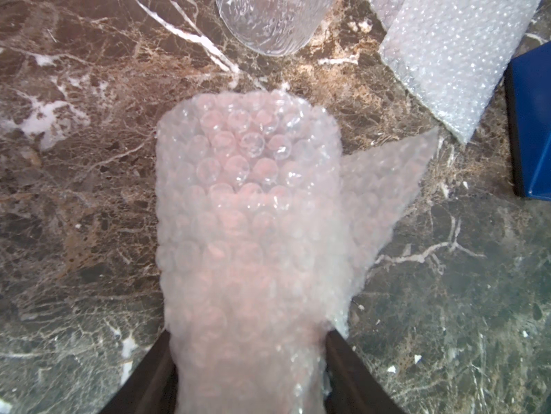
<question>How far away from the viewer does the spot at pixel (153, 92) sit?</question>
<answer>14.3 centimeters</answer>
<question>How far away from the viewer does the spot at pixel (68, 145) sit?</question>
<answer>12.2 centimeters</answer>
<question>How far away from the viewer does the spot at pixel (18, 222) sit?</question>
<answer>11.0 centimeters</answer>
<question>How far away from the viewer does the spot at pixel (381, 326) sit?</question>
<answer>20.2 centimeters</answer>
<question>How far away from the viewer does the spot at pixel (90, 153) sit?</question>
<answer>12.6 centimeters</answer>
<question>How far away from the viewer does the spot at pixel (502, 380) sit?</question>
<answer>25.5 centimeters</answer>
<question>From this vantage point, how far off is the spot at pixel (383, 76)?</question>
<answer>22.6 centimeters</answer>
